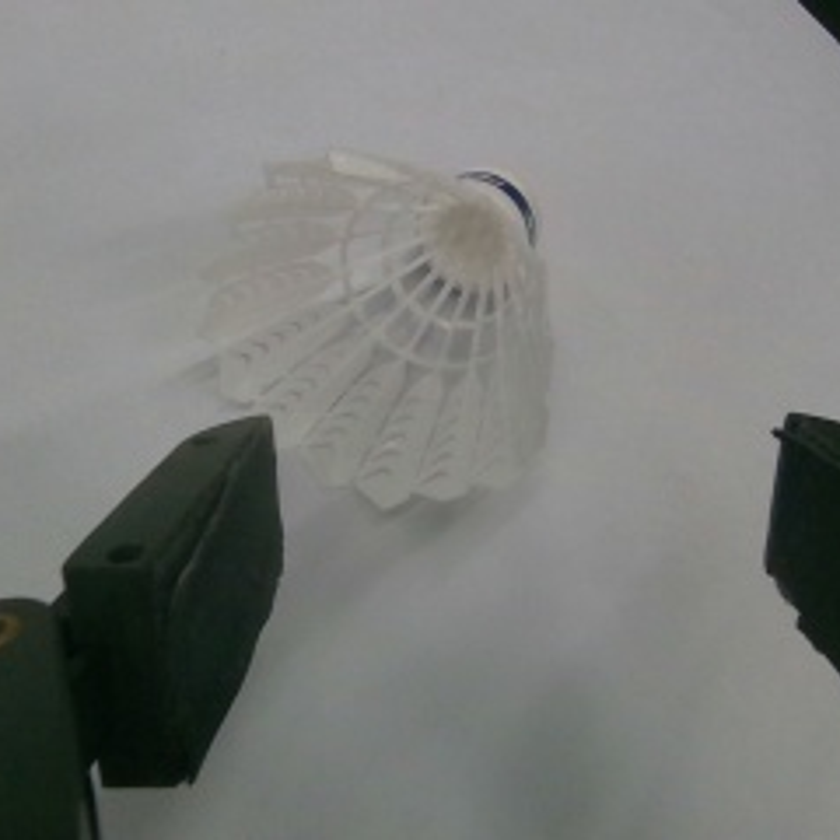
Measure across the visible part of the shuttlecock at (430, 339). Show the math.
Real size ≈ 7.8 cm
Endpoints: (208, 311), (551, 355)
Apparent size = √((551 - 208)² + (355 - 311)²) = 346 px
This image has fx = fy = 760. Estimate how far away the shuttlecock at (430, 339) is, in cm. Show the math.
Depth = focal length × real size / apparent size = 760 × 7.8 / 346 = 17.1 cm
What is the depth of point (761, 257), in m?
0.234
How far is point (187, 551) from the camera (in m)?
0.072
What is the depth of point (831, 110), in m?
0.301
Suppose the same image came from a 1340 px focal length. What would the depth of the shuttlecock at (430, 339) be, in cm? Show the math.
Depth = focal length × real size / apparent size = 1340 × 7.8 / 346 = 30.2 cm
